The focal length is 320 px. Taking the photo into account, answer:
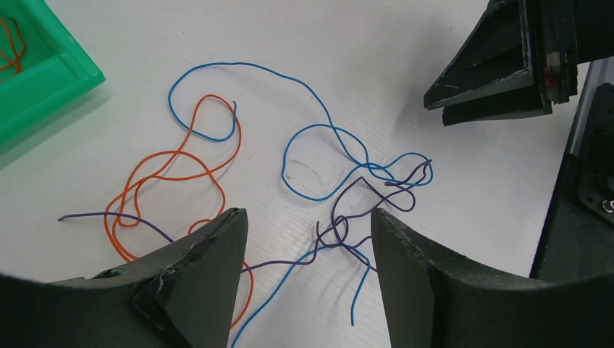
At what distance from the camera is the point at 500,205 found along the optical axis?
0.309 metres

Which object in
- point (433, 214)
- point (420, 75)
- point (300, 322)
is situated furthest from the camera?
point (420, 75)

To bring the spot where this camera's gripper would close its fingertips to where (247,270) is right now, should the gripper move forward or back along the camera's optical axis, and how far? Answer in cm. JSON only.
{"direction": "forward", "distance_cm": 8.9}

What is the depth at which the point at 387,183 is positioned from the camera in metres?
0.290

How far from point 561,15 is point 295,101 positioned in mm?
207

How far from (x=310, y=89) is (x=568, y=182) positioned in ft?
0.977

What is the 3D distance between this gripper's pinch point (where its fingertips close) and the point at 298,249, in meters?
0.110

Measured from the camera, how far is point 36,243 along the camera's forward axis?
0.702 ft

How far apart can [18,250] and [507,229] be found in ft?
1.308

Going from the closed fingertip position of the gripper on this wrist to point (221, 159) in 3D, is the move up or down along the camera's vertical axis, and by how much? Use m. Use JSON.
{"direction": "up", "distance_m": 0.033}

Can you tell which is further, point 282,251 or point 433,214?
point 433,214

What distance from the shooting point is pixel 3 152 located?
228 mm

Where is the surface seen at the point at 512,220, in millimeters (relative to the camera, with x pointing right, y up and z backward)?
(198, -43, -306)

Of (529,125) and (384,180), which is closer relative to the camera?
(384,180)

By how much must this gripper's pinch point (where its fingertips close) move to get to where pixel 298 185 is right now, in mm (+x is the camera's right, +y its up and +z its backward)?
(-9, 11, -121)

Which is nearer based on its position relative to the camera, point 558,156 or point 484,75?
point 484,75

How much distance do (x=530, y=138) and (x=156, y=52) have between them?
1.308 ft

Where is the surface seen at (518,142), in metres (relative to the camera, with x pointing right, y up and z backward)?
(0.228, 0.038, -0.343)

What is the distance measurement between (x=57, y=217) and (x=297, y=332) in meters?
0.192

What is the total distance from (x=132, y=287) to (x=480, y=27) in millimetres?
281

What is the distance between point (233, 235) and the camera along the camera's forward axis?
123 mm

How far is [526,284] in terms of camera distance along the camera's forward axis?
0.060 m

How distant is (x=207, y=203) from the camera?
24.9cm

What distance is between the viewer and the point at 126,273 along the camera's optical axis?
0.237 ft

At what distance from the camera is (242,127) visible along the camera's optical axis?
0.278 metres

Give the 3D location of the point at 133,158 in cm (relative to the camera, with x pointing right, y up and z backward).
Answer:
(-14.1, 1.5, -24.8)

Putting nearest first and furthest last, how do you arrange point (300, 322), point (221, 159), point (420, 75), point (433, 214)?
point (300, 322) → point (221, 159) → point (433, 214) → point (420, 75)
